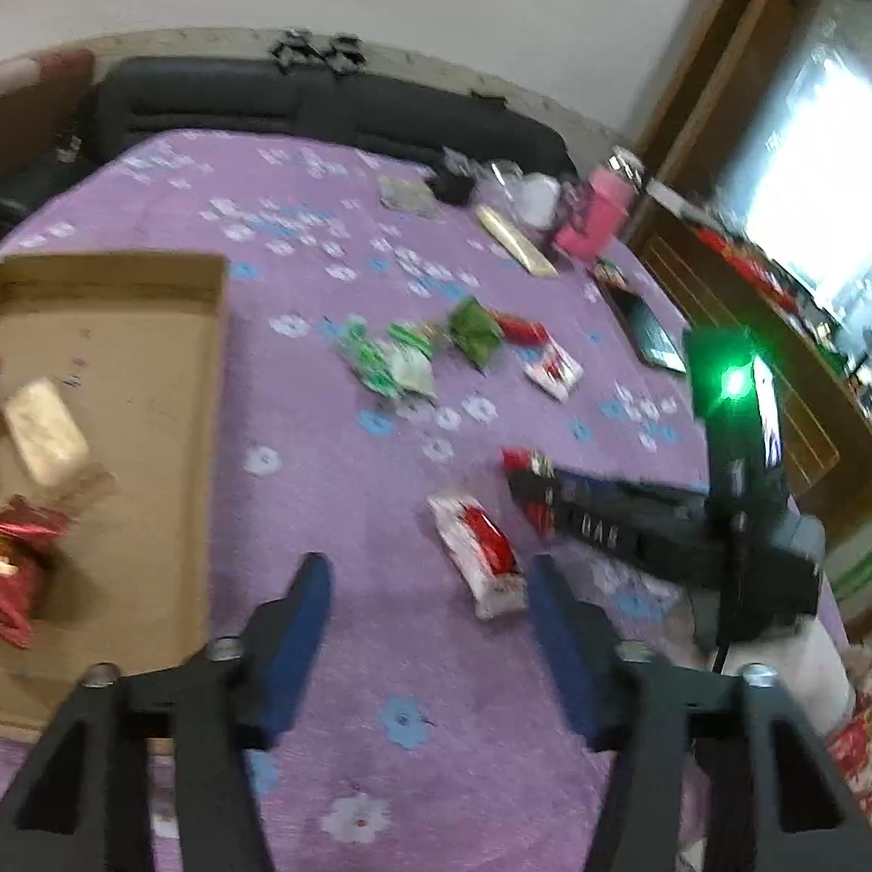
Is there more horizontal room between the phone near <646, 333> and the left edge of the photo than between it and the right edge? Yes
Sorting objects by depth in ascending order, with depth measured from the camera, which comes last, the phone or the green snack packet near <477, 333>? The phone
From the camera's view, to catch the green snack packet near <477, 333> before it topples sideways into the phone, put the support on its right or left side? Right
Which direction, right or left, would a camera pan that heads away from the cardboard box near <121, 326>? Right
